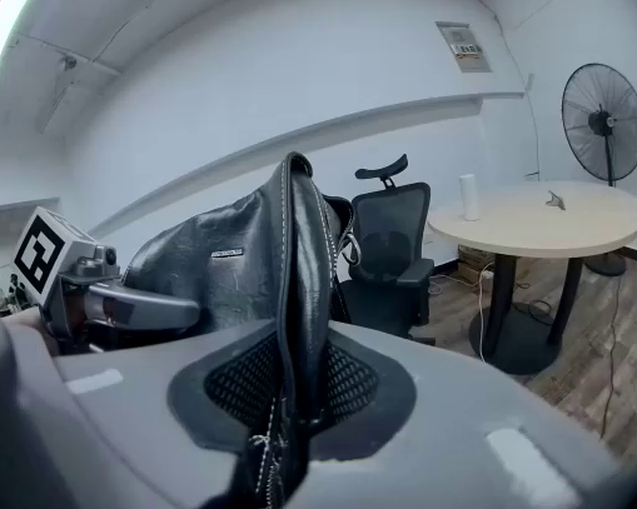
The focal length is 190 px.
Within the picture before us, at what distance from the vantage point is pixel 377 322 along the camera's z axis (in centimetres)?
73.0

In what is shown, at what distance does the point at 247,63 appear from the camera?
92.5cm

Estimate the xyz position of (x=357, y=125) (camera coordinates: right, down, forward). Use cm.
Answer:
(30.9, -94.9, 121.1)

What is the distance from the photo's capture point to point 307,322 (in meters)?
0.093

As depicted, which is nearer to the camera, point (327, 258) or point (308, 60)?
point (327, 258)

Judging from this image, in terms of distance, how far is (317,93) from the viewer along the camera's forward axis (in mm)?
1017

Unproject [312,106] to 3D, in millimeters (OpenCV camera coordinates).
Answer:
(-23, -991, 1049)

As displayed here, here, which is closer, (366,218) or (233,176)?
(366,218)

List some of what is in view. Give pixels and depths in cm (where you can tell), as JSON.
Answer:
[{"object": "chair", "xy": [387, 250], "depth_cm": 102.3}, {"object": "zipper", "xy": [269, 445]}]

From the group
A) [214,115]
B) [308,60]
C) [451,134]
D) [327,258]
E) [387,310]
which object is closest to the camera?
[327,258]

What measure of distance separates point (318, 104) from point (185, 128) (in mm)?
1059

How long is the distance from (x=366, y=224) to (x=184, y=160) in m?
1.450

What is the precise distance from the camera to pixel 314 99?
3.386ft

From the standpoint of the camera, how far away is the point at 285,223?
0.336 feet

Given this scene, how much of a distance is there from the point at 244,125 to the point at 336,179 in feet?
2.566

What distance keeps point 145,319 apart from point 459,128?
2.007 metres

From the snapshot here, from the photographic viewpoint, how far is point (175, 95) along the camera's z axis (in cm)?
97.7

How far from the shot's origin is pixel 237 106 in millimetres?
1040
